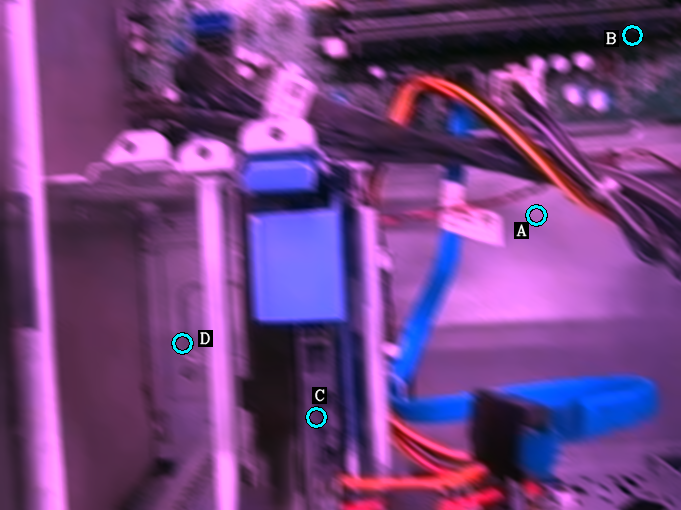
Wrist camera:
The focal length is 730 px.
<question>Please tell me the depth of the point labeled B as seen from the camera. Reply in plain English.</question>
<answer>It's 30.8 centimetres away.</answer>
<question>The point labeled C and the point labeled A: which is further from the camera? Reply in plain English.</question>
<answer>The point labeled A, it's more distant.</answer>
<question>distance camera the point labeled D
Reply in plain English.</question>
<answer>Around 33.0 centimetres.</answer>
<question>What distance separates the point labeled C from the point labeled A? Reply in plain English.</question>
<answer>It's about 18.5 centimetres.</answer>
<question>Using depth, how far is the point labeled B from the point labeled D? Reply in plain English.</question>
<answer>~23.4 centimetres</answer>
